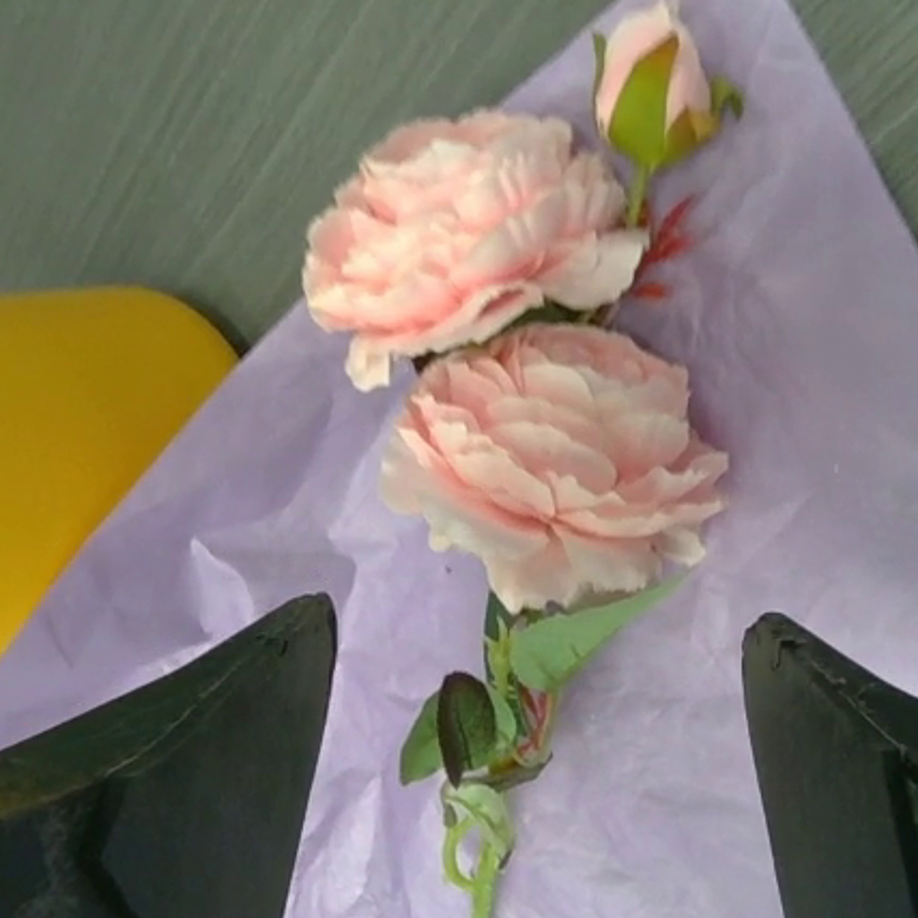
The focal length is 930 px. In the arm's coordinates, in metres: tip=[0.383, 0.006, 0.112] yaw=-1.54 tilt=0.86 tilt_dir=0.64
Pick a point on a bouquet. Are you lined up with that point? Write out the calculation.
Bouquet: at (489, 241)
Going straight down, the gripper lands at: (761, 520)
Error right in the image ~ -0.037 m
Error up in the image ~ 0.063 m
Image right, in the arm's axes = (cos(yaw), sin(yaw)) = (cos(-1.54), sin(-1.54)) = (0.031, -1.000)
Image up, in the arm's axes = (-sin(yaw), cos(yaw)) = (1.000, 0.031)
Move = error right * image right + error up * image up = -0.037 * (0.031, -1.000) + 0.063 * (1.000, 0.031) = (0.062, 0.039) m
New position = tip + move = (0.383, 0.006) + (0.062, 0.039) = (0.445, 0.045) m
Distance to move = sqrt(0.062**2 + 0.039**2) = 0.073 m
Lined up (within 0.02 m)? 0.073 >= 0.02, so no
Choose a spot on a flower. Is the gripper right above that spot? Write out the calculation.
Flower: at (551, 467)
Going straight down, the gripper lands at: (761, 520)
Error right in the image ~ -0.023 m
Error up in the image ~ 0.018 m
Image right, in the arm's axes = (cos(yaw), sin(yaw)) = (cos(-1.54), sin(-1.54)) = (0.031, -1.000)
Image up, in the arm's axes = (-sin(yaw), cos(yaw)) = (1.000, 0.031)
Move = error right * image right + error up * image up = -0.023 * (0.031, -1.000) + 0.018 * (1.000, 0.031) = (0.017, 0.024) m
New position = tip + move = (0.383, 0.006) + (0.017, 0.024) = (0.400, 0.030) m
Distance to move = sqrt(0.017**2 + 0.024**2) = 0.029 m
Lined up (within 0.02 m)? 0.029 >= 0.02, so no
